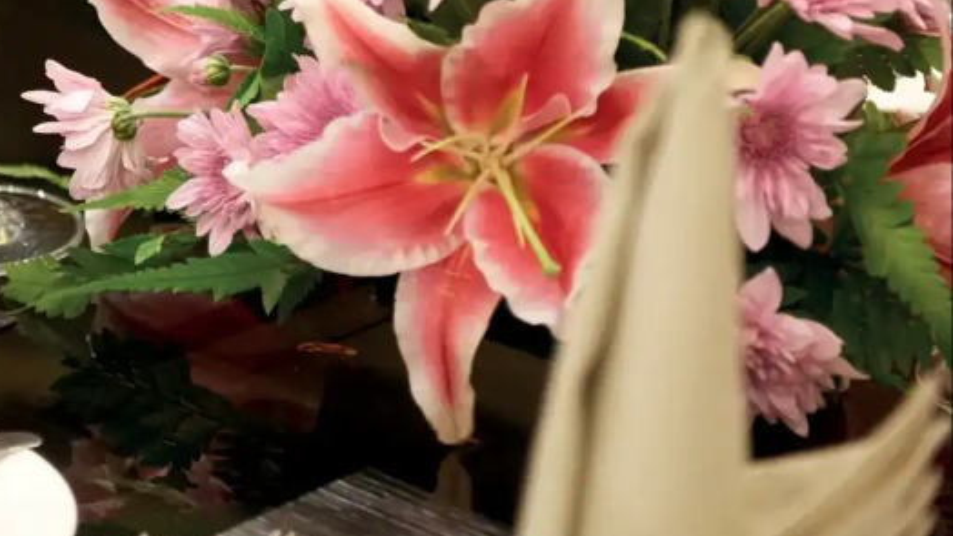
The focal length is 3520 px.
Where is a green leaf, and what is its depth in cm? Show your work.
Location: (168, 277)
Endpoints: (4, 287), (299, 266)
Size in the image = √((299 − 4)² + (287 − 266)²) = 296 px
True size ≈ 8.4 cm
Distance from the camera = focal length × true size / size in the image = 3520 × 8.4 / 296 = 99.9 cm
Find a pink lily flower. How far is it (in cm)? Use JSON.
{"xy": [461, 155], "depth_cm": 94.5}
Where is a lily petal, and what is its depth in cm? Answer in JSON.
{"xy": [542, 37], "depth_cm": 93.5}
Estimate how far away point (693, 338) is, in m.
0.733
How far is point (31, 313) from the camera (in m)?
1.072
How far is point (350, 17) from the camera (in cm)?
93.2
